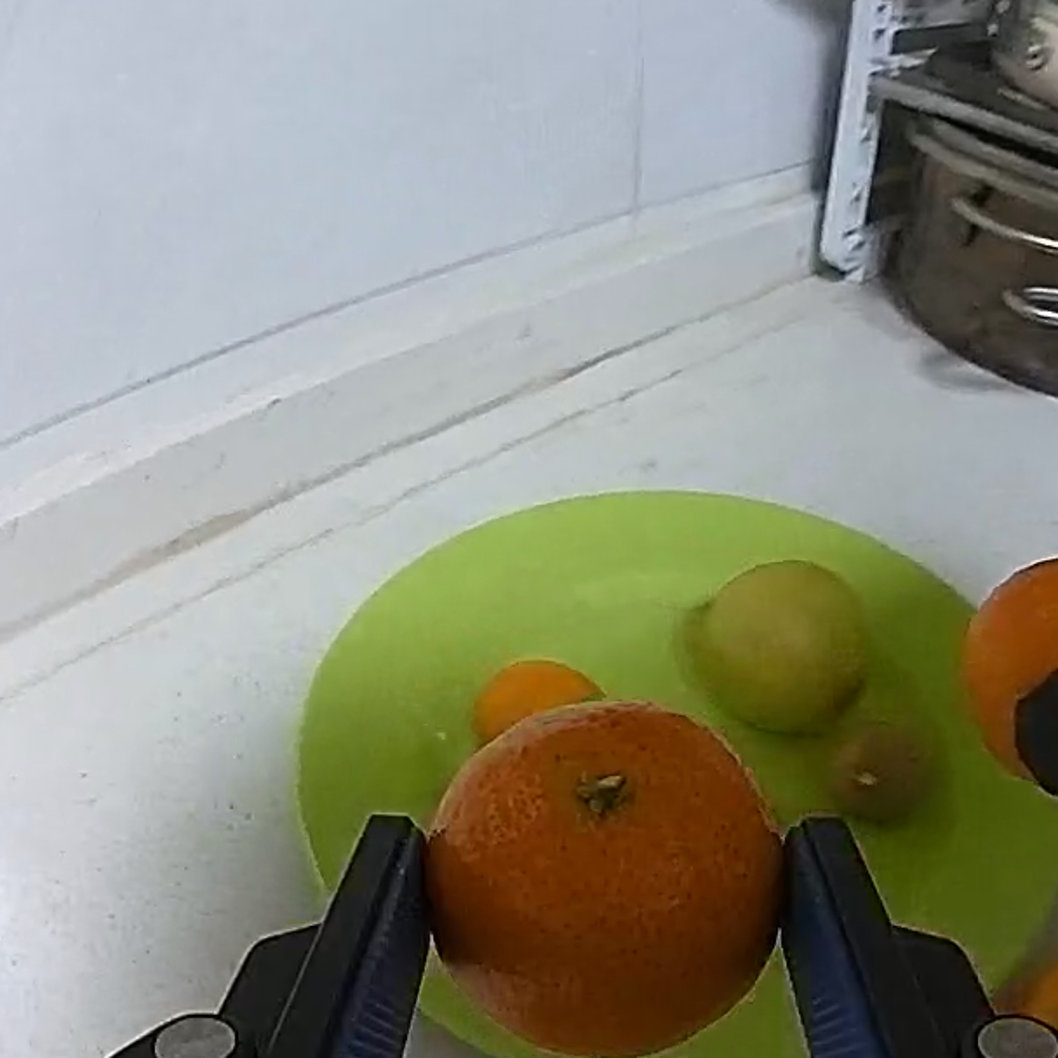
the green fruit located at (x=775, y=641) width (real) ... 5.0 centimetres.
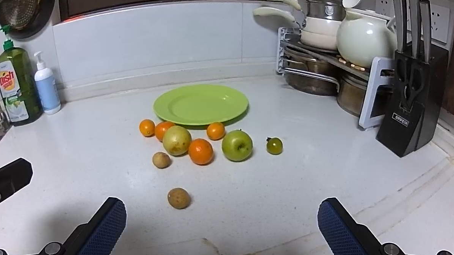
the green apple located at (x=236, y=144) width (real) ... 4.9 centimetres.
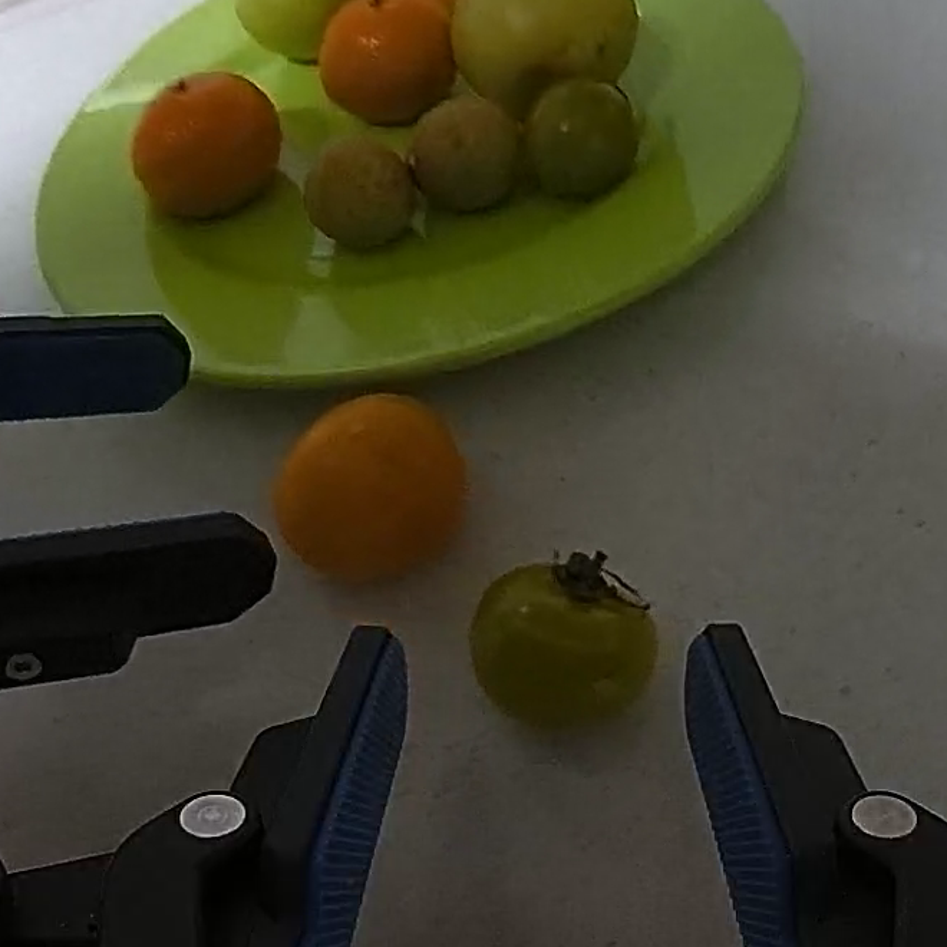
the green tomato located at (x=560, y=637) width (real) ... 2.9 centimetres.
